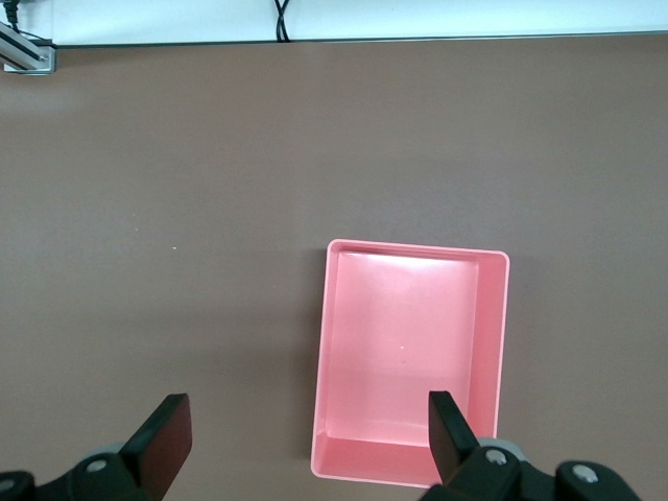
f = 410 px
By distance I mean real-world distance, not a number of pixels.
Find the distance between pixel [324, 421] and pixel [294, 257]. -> around 25.5 centimetres
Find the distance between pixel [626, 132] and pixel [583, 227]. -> around 16.0 centimetres
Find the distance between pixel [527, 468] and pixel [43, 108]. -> around 83.4 centimetres
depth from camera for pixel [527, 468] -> around 10.3 centimetres
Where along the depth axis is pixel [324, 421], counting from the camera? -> around 61.4 centimetres
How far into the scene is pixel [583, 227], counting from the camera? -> around 61.6 centimetres
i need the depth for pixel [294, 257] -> around 64.1 centimetres
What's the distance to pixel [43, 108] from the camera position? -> around 66.7 centimetres
